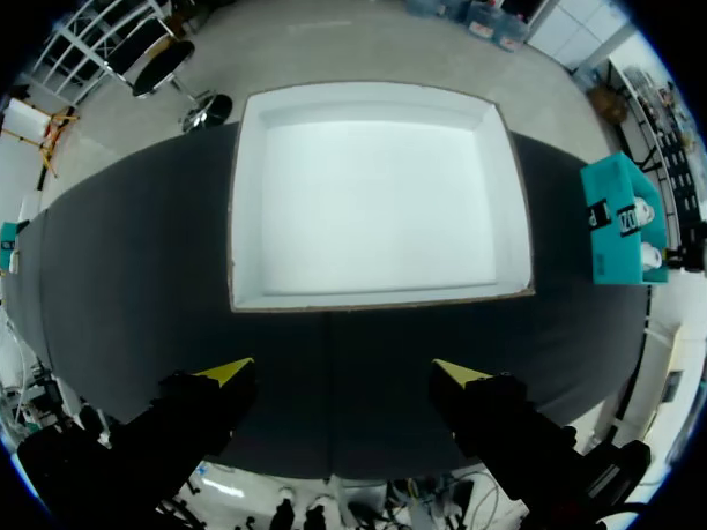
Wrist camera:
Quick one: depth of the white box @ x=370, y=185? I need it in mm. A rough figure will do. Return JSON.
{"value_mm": 354}
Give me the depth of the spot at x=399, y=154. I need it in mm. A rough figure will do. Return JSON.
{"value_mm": 357}
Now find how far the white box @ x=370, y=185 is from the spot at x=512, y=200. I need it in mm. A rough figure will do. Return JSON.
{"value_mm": 216}
